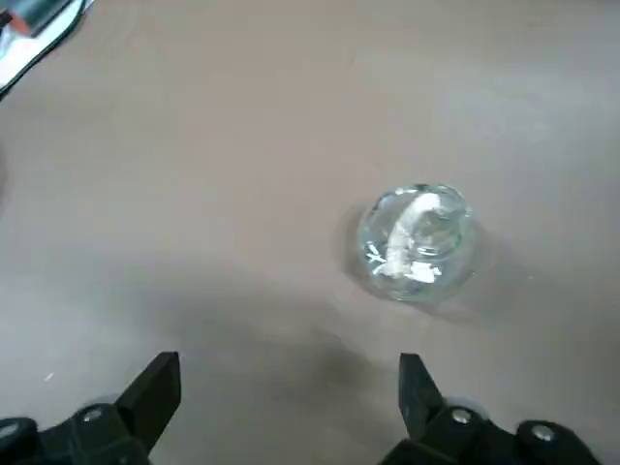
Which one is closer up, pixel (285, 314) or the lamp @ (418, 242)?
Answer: The lamp @ (418, 242) is nearer the lens.
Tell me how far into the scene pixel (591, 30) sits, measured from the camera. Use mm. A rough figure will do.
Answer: Pixel (591, 30) sits about 372 millimeters away.
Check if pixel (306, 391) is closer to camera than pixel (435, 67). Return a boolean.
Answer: true
